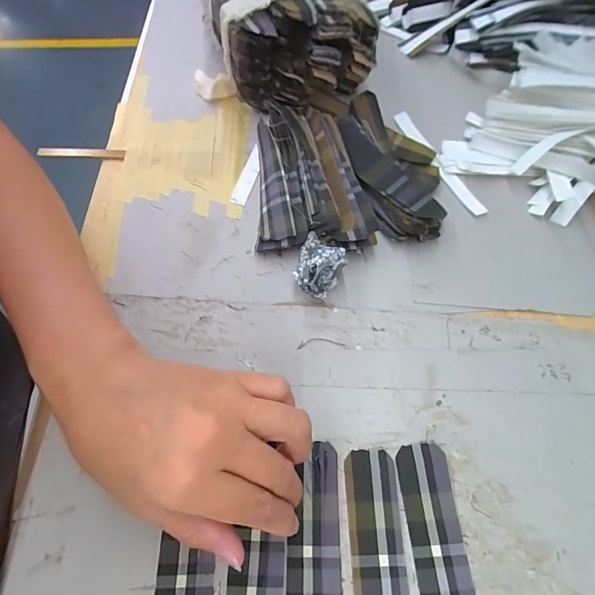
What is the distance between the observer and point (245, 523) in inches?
7.13

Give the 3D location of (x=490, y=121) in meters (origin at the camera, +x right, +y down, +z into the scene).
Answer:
(0.191, -0.174, 0.372)

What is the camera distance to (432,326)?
29.4 centimetres

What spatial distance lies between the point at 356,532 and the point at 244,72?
378mm

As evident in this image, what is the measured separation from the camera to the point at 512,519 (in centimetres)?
23.6

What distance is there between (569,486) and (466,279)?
15.8 centimetres

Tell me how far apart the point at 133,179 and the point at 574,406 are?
15.88 inches

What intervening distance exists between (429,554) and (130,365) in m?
0.206

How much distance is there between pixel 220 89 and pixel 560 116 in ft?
1.088

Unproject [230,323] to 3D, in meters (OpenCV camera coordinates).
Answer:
(-0.051, 0.020, 0.288)

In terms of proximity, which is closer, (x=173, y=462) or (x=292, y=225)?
(x=173, y=462)

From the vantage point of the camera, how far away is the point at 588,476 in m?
0.248

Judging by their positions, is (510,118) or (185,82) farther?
(185,82)

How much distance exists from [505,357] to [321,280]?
0.150 metres

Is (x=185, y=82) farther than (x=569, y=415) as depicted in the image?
Yes

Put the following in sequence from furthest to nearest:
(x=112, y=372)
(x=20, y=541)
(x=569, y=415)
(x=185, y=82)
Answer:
(x=185, y=82) → (x=569, y=415) → (x=20, y=541) → (x=112, y=372)

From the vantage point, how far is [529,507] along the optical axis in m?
0.239

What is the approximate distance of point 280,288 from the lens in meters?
0.304

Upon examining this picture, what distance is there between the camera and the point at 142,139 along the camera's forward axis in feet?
1.196

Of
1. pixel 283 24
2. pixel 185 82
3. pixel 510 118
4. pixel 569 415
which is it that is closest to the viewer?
pixel 569 415

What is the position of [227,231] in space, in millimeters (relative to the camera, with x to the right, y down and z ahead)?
(-61, -57, 325)

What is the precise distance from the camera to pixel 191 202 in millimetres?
339

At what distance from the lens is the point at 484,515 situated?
236 mm
